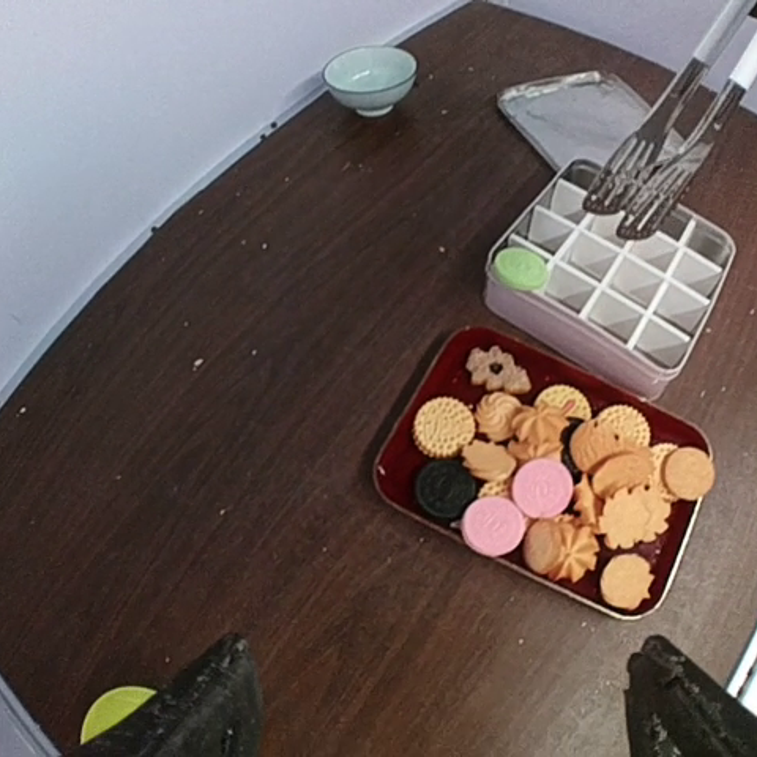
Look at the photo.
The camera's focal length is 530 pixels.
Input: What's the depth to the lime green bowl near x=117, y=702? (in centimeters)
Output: 29.2 cm
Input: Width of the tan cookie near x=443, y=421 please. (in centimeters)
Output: 4.6 cm
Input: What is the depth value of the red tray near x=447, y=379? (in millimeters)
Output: 435 mm
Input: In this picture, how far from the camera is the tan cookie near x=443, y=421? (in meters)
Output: 0.410 m
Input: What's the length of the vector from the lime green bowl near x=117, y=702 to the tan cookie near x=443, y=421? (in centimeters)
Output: 33.2 cm
